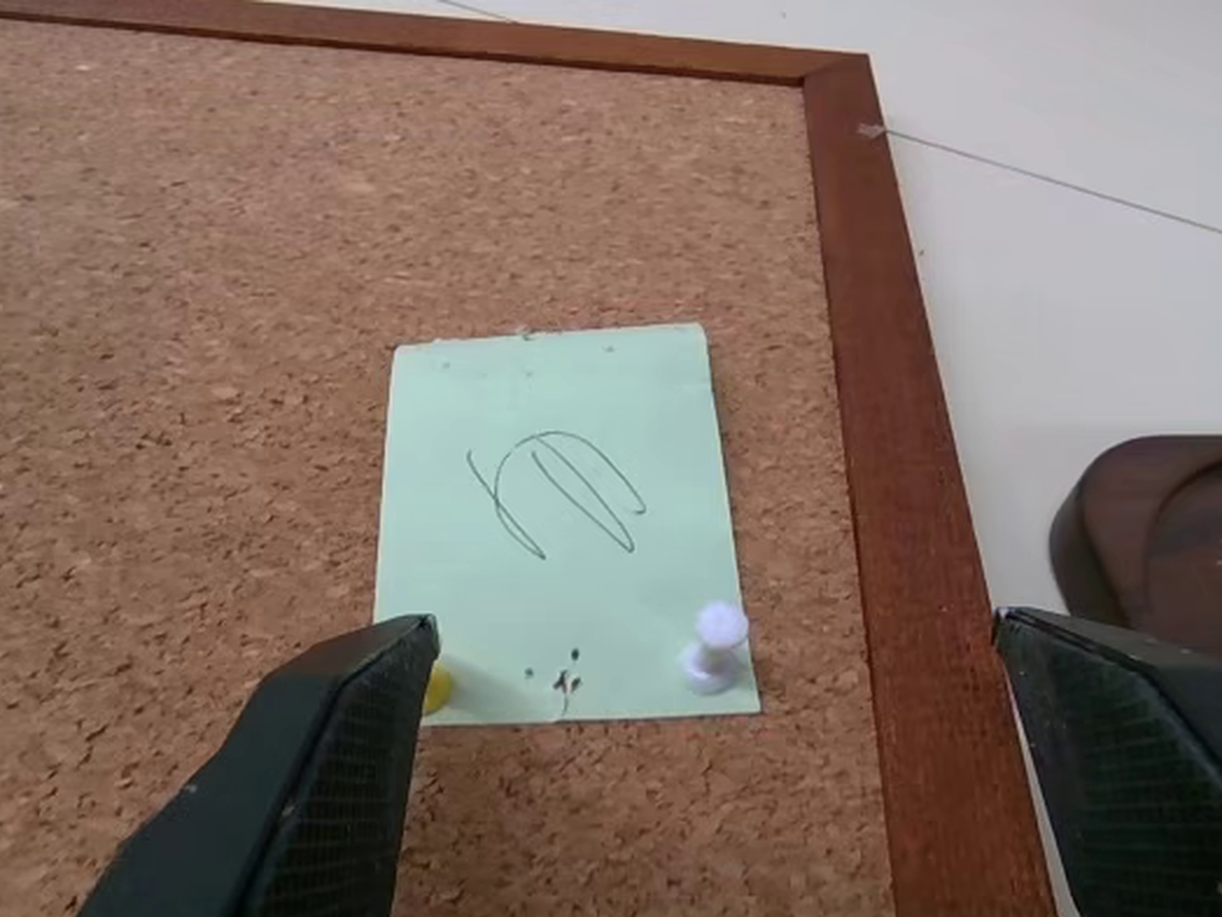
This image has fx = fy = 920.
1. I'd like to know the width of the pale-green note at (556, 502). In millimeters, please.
About 50mm.
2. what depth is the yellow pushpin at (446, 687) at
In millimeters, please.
About 115mm.
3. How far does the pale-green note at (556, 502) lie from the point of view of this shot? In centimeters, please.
About 13.4cm.
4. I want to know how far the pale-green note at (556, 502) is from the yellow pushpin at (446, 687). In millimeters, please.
About 33mm.
